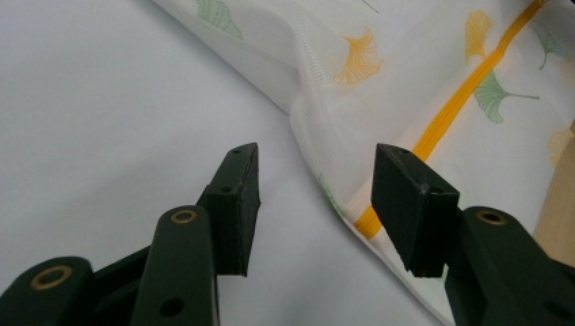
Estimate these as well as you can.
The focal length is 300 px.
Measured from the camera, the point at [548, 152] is 22.3 centimeters away.
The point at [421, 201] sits 7.5 centimeters from the camera.
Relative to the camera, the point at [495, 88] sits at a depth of 22.9 centimeters.
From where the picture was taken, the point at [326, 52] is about 18.6 centimeters away.
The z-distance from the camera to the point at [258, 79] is 16.5 centimeters.
